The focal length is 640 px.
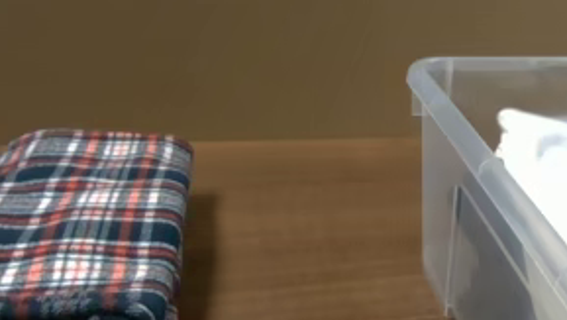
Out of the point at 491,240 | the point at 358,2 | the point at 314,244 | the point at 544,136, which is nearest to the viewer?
the point at 491,240

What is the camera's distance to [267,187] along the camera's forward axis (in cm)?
53.6

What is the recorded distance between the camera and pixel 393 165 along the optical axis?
0.57 metres

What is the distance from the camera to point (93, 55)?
0.59 m

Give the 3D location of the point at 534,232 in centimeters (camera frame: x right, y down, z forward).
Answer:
(8.9, 2.5, 21.4)

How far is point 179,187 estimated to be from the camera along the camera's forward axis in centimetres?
43.6

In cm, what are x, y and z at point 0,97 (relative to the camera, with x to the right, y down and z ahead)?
(-24.0, -5.2, 60.4)

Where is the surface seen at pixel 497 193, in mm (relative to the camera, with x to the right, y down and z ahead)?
(85, 13, 243)

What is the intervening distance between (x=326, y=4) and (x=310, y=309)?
0.29 m

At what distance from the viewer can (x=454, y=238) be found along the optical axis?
0.35 metres

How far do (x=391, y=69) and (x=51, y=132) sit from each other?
292mm

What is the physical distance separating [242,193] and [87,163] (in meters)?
0.12

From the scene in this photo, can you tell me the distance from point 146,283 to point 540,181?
209 millimetres

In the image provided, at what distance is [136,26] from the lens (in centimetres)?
57.7

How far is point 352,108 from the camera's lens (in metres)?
0.61

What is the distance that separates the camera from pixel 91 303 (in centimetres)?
31.6

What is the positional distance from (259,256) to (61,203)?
0.13 meters

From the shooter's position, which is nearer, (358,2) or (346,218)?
(346,218)

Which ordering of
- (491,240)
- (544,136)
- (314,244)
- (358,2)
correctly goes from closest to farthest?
(491,240) < (544,136) < (314,244) < (358,2)

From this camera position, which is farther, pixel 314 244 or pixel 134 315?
pixel 314 244

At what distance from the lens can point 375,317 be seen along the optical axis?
378 millimetres

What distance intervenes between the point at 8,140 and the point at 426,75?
0.42m

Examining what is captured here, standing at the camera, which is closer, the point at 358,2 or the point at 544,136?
the point at 544,136
